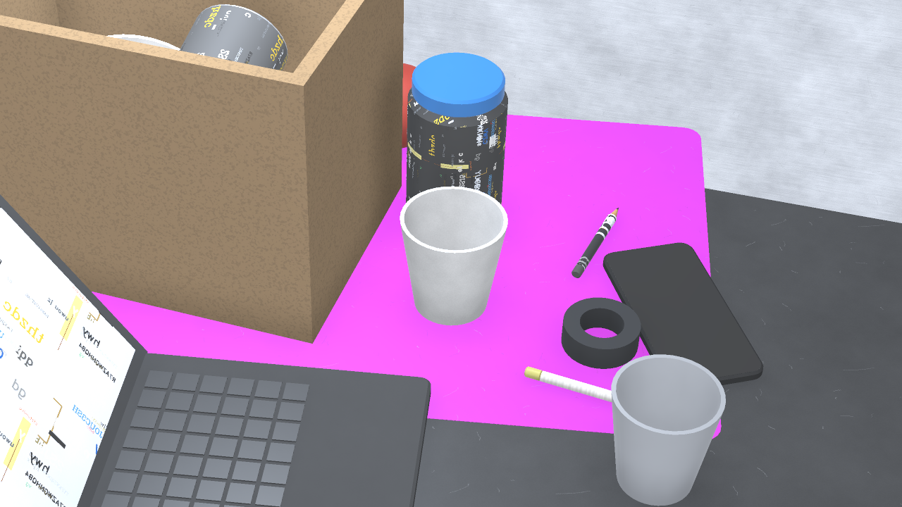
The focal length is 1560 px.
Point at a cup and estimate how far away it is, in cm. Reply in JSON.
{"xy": [668, 407], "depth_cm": 102.3}
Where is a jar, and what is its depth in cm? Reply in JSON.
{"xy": [456, 125], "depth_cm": 113.3}
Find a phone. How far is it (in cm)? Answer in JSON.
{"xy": [682, 310], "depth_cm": 114.5}
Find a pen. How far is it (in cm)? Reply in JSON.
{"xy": [595, 244], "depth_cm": 120.3}
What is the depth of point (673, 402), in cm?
102.0
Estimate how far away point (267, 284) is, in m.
1.095
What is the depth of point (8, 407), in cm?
94.4
